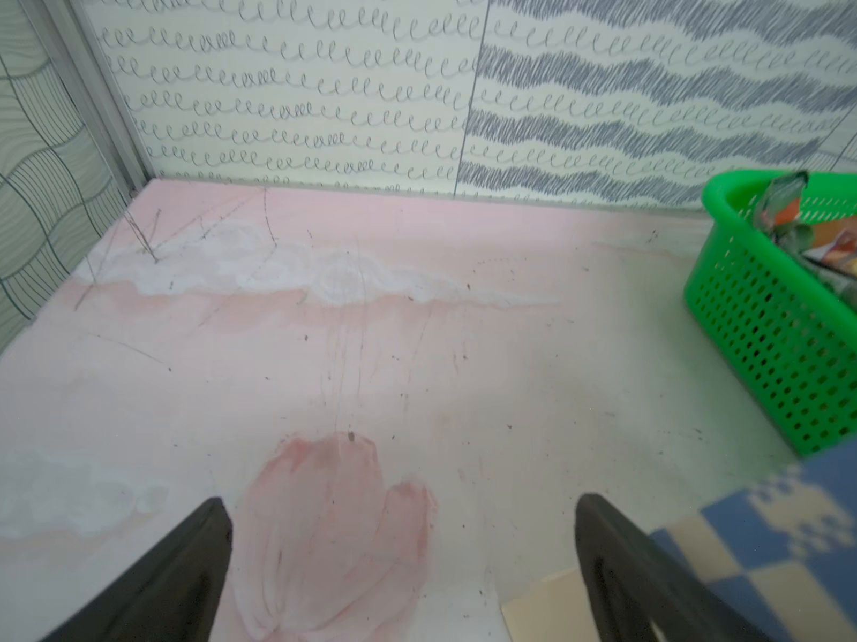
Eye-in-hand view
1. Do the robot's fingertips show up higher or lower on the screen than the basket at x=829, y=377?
Lower
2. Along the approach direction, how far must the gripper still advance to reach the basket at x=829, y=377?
About 0.112 meters
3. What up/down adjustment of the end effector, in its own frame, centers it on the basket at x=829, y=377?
0.041 meters down
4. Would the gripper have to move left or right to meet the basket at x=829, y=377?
Right
